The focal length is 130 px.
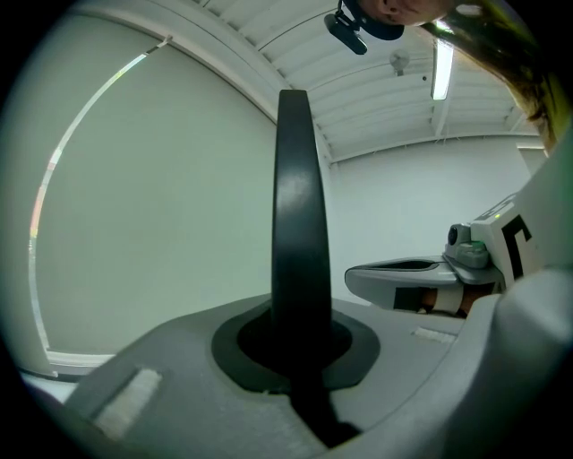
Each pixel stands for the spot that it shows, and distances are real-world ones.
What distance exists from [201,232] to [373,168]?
250.4cm

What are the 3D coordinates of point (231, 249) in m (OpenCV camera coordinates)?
(-0.334, 0.141, 0.764)

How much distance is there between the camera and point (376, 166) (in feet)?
6.29

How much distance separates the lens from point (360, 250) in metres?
1.92

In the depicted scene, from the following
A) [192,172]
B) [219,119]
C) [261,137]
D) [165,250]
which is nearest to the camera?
[165,250]

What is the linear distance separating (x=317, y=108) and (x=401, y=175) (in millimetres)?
1606

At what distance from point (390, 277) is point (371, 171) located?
2.48 meters

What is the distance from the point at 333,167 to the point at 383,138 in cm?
101.8

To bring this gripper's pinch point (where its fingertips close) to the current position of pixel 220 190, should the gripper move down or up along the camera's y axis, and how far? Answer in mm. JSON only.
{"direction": "up", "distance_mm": 265}

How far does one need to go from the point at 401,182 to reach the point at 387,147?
627mm

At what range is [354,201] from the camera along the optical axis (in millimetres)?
2072

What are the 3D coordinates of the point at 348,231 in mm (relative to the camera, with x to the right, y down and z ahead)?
(980, 92, 2057)

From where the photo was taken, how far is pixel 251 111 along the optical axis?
3.343 feet

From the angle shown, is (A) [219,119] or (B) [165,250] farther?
(A) [219,119]

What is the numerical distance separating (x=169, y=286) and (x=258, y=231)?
638 mm

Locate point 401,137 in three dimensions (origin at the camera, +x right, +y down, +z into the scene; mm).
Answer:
(1900, -1475, 1610)

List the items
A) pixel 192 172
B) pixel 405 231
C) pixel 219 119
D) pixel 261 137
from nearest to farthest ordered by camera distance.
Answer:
pixel 192 172 → pixel 219 119 → pixel 261 137 → pixel 405 231

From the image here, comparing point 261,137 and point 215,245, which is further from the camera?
point 261,137

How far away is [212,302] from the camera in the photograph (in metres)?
0.61

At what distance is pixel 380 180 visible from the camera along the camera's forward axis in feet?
6.11

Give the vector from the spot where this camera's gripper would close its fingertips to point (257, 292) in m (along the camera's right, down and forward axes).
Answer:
(-0.218, 0.413, 0.766)

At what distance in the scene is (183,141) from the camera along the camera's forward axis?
1.809 feet

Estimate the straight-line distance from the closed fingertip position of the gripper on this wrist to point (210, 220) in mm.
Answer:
713

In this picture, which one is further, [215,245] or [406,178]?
[406,178]

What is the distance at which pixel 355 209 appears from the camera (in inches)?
80.44

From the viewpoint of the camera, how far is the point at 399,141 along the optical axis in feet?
5.42

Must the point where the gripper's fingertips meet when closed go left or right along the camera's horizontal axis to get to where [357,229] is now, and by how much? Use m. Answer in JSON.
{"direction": "right", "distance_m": 1.094}
